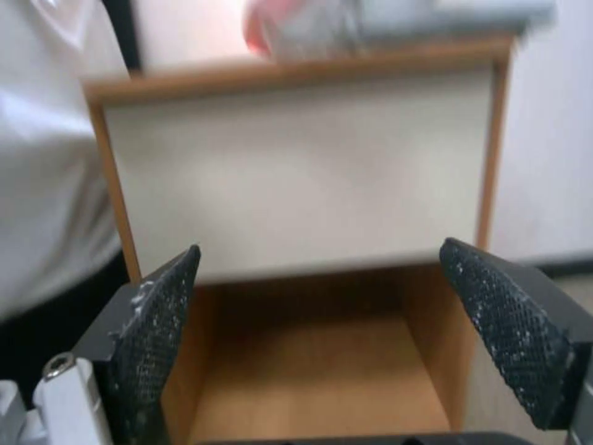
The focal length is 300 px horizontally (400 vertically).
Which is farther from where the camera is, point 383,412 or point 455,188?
point 383,412

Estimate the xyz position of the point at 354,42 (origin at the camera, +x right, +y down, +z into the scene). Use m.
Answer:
(0.054, -0.126, 0.271)

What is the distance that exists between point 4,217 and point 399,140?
0.366m

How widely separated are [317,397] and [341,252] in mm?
251

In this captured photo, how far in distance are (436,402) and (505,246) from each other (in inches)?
15.89

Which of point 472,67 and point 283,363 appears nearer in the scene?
point 472,67

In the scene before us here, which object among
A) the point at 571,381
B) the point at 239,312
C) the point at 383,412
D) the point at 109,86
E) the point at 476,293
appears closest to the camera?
the point at 571,381

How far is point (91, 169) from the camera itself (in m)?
0.368

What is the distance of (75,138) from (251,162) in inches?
8.24

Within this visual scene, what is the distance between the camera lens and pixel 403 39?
27.4 cm

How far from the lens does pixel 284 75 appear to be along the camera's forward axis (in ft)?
0.888

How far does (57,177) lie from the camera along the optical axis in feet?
1.028

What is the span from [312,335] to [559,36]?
641 millimetres

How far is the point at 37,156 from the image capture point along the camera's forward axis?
11.38 inches

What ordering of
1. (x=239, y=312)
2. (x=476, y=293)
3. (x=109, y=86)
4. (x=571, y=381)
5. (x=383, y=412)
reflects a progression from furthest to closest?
(x=239, y=312) → (x=383, y=412) → (x=109, y=86) → (x=476, y=293) → (x=571, y=381)

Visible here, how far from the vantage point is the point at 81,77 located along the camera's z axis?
0.371 m

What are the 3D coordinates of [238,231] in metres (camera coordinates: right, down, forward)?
(-0.063, 0.003, 0.326)

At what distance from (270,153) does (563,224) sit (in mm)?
762

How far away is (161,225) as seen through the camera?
0.322 m

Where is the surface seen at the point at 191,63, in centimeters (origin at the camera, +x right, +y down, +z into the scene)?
(-20.0, -23.5, 56.6)

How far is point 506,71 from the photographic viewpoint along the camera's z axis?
0.920ft

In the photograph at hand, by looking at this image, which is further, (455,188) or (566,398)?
(455,188)

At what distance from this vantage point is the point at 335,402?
0.489 meters
